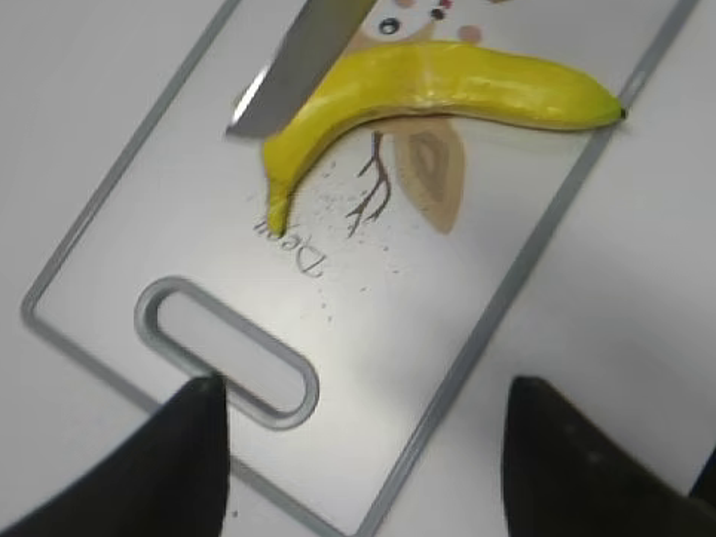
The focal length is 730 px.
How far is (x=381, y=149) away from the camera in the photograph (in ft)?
1.266

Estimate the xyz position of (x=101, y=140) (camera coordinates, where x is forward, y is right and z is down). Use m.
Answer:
(0.410, -0.145, -0.073)

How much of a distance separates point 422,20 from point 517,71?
0.070 metres

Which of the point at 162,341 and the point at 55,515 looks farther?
the point at 162,341

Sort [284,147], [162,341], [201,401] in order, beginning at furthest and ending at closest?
[162,341], [284,147], [201,401]

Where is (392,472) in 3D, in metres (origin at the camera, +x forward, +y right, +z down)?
(0.372, 0.018, 0.103)

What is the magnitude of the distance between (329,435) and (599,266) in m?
0.163

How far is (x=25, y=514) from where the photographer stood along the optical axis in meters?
0.394

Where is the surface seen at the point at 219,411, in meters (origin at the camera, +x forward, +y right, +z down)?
(0.114, -0.022, 0.022)

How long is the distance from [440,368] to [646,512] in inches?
11.66

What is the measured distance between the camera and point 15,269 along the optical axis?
0.409 m

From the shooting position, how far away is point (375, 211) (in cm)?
38.4

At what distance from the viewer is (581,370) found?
37.0cm

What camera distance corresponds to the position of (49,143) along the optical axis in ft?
1.359

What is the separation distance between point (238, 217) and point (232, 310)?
1.99 inches

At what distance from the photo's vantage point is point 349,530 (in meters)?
0.373

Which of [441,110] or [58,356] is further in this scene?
[58,356]

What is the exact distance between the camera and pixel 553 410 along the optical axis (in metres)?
0.103

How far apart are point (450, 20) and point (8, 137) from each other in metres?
0.259

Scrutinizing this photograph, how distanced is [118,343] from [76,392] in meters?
0.035

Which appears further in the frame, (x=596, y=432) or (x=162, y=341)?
(x=162, y=341)

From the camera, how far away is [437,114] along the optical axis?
38.5 cm

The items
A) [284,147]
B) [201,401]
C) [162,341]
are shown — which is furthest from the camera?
[162,341]
